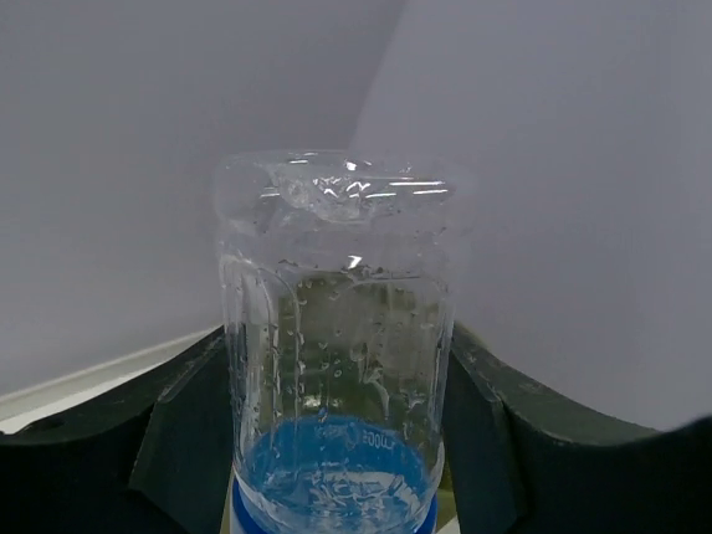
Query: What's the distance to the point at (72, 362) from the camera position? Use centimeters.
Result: 64.6 centimeters
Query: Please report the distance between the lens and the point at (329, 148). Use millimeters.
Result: 744 millimeters
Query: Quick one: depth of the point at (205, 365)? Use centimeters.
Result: 11.0 centimeters
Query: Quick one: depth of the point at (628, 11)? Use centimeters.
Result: 52.5 centimeters
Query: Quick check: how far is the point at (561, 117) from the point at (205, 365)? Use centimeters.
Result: 58.0 centimeters
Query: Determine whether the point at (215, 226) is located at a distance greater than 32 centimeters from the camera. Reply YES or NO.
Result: YES
